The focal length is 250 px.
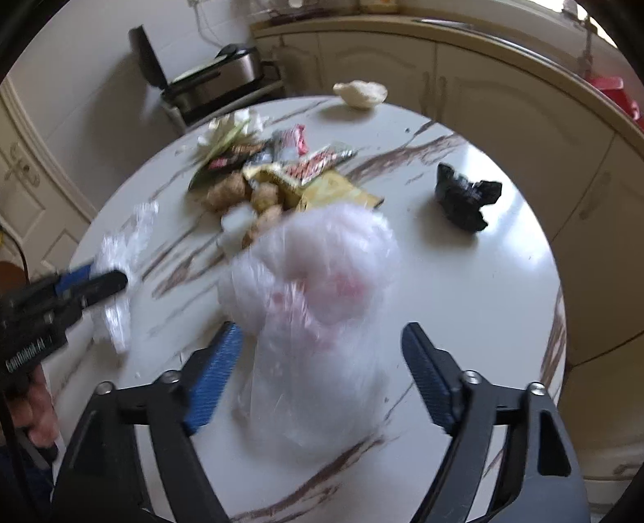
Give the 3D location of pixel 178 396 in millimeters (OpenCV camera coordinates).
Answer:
(-48, 45, 66)

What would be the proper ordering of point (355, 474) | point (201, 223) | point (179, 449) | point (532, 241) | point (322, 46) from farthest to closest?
point (322, 46), point (201, 223), point (532, 241), point (355, 474), point (179, 449)

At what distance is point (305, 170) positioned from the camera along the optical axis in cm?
21.0

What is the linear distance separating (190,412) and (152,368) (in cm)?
12.1

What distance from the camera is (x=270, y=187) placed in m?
0.187

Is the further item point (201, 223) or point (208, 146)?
point (208, 146)

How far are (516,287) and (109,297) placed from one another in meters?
0.277

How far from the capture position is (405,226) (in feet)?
0.574

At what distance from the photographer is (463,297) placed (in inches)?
5.52

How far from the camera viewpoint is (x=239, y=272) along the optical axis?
0.126 meters

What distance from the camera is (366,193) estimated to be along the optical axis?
0.638 ft

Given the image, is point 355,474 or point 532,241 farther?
point 532,241

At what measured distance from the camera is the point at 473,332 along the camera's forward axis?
12.8 cm

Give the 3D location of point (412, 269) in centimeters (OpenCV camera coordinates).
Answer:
(5.9, 0.5, 15.7)

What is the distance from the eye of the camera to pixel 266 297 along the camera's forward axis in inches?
4.79

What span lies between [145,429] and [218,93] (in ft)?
3.049

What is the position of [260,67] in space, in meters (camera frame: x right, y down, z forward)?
(-0.224, -0.721, 0.722)

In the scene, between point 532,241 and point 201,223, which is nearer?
point 532,241

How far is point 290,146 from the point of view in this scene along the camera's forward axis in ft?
0.780

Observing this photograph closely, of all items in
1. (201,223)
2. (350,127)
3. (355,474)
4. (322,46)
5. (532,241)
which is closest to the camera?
(355,474)

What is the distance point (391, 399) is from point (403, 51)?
2.309 feet

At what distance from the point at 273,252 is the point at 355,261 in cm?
4.1

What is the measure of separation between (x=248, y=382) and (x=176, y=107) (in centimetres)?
92.8
